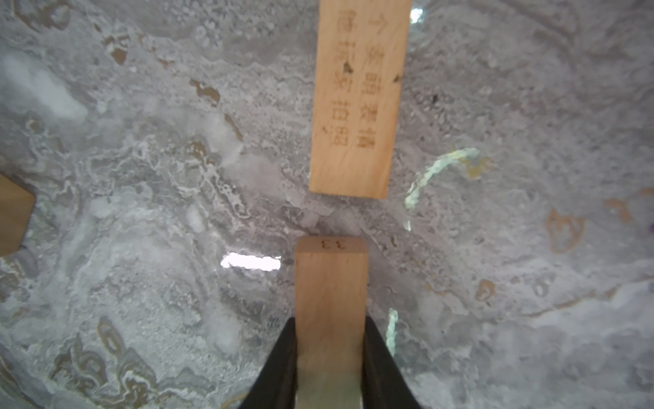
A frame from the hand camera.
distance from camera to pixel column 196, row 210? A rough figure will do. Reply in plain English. That's 92 mm.
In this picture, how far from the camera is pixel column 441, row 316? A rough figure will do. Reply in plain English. It's about 94 mm away.
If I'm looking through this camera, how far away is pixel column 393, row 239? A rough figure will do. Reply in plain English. Roughly 89 mm.
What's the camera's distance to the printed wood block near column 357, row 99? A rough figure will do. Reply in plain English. The depth is 66 mm.
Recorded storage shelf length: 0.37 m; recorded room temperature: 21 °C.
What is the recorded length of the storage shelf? 0.37 m
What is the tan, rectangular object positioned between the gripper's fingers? A wooden block
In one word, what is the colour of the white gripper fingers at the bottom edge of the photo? Black
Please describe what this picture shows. The picture shows a gripper at a tan wooden block on a grey, marble-patterned surface, with another block bearing printed characters above it and part of a further tan object at the left edge.
